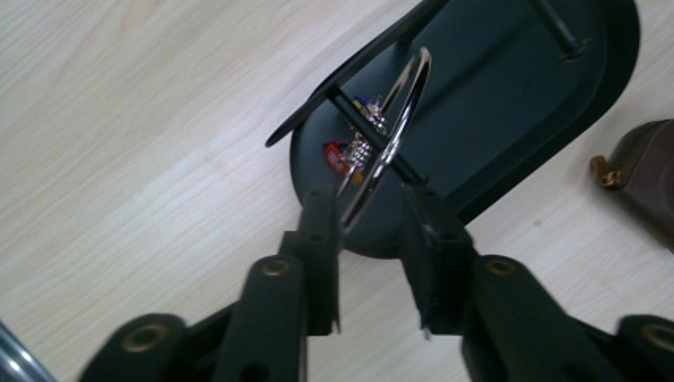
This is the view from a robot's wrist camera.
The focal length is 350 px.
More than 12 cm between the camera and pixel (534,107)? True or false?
true
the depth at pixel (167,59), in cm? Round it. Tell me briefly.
Judging by eye, pixel (167,59) is 28 cm from the camera.
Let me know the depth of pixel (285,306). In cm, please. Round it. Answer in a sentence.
In this image, the depth of pixel (285,306) is roughly 6 cm.
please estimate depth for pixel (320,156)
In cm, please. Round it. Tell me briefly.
The distance from the camera to pixel (320,156) is 28 cm.
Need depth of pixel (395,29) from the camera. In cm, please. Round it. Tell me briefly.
Pixel (395,29) sits 25 cm from the camera.
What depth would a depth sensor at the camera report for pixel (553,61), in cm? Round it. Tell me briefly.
Looking through the camera, pixel (553,61) is about 29 cm away.
